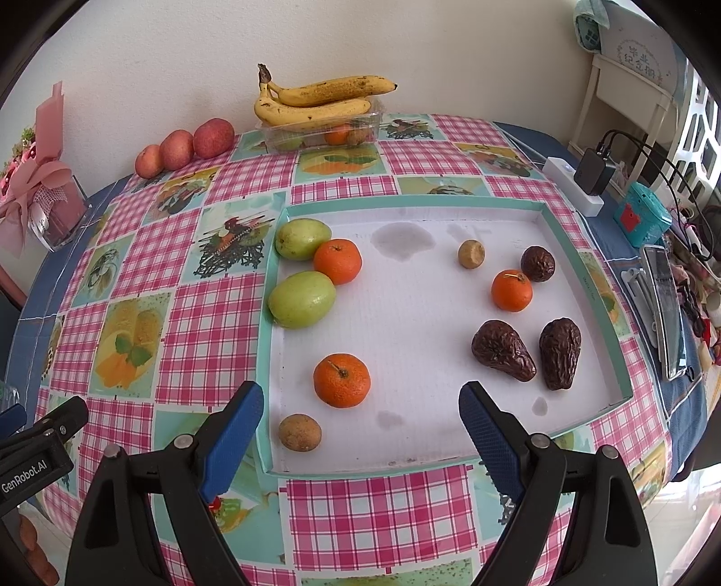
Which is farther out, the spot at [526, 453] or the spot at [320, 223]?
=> the spot at [320, 223]
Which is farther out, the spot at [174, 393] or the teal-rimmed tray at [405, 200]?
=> the teal-rimmed tray at [405, 200]
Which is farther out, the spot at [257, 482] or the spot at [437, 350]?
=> the spot at [437, 350]
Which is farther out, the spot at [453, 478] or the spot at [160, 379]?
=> the spot at [160, 379]
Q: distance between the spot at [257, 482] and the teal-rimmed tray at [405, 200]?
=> 27.2 cm
